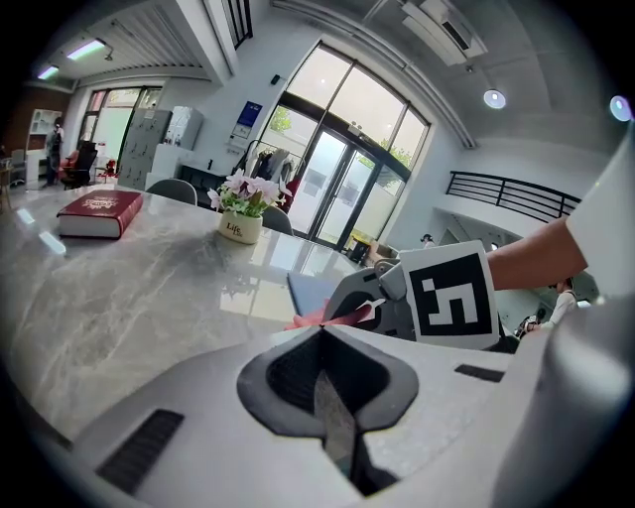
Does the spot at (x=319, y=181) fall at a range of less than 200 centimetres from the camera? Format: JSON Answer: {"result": false}
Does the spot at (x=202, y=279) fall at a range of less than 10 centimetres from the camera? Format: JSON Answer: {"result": false}
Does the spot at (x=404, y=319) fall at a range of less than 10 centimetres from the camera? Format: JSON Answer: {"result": false}
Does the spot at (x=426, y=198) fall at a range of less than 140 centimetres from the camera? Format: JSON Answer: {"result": false}
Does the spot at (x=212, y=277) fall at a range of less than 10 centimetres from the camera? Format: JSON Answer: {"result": false}
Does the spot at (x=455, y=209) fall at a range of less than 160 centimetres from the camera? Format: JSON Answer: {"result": false}
